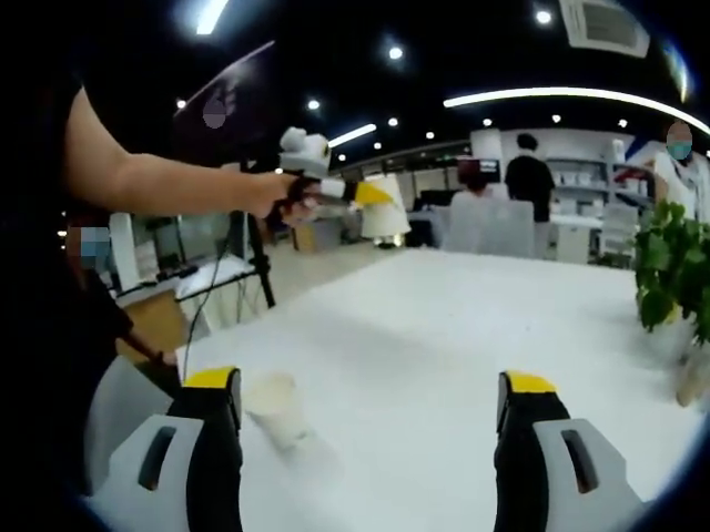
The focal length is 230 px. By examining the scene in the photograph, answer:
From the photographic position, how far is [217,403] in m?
0.068

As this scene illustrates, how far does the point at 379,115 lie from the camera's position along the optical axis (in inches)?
154.31

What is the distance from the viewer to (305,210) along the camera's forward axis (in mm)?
362

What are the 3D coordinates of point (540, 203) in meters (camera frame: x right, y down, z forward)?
(1.607, -0.612, 1.665)

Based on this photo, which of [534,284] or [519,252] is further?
[519,252]

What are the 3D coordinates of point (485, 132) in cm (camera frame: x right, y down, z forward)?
(263.4, -304.2, 406.4)

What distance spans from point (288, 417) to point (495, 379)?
0.315 m

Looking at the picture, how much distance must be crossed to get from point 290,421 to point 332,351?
0.258 meters

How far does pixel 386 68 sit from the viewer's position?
7.509 ft

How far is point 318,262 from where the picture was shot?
15.471 feet

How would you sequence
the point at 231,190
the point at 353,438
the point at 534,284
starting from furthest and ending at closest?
1. the point at 534,284
2. the point at 231,190
3. the point at 353,438

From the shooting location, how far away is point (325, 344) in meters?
0.502

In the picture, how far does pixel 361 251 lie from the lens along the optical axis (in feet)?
17.102

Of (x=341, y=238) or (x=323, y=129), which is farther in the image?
(x=341, y=238)

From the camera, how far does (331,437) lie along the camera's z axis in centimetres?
26.1

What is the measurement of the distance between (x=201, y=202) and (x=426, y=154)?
596.0 cm

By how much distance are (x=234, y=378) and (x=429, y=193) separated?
17.697 feet

